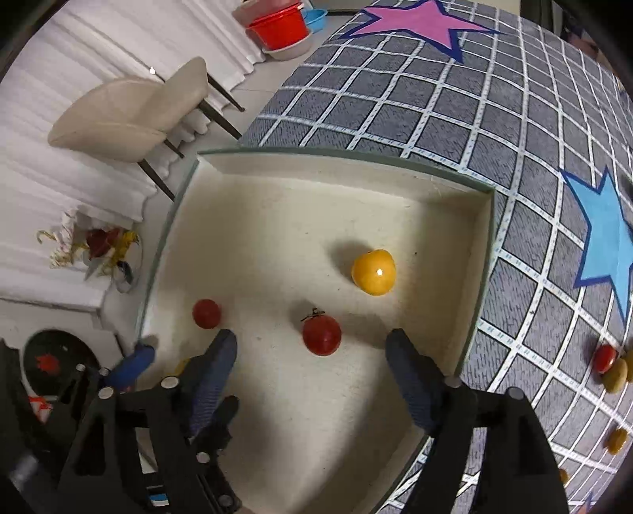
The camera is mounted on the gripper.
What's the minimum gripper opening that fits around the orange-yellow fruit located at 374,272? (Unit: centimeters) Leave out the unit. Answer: 2.3
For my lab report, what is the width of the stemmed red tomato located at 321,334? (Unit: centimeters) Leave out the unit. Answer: 2.4
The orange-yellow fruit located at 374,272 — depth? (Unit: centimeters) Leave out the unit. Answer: 11.3
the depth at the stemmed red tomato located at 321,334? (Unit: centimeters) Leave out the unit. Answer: 11.7
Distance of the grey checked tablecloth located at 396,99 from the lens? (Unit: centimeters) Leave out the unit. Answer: 15.1
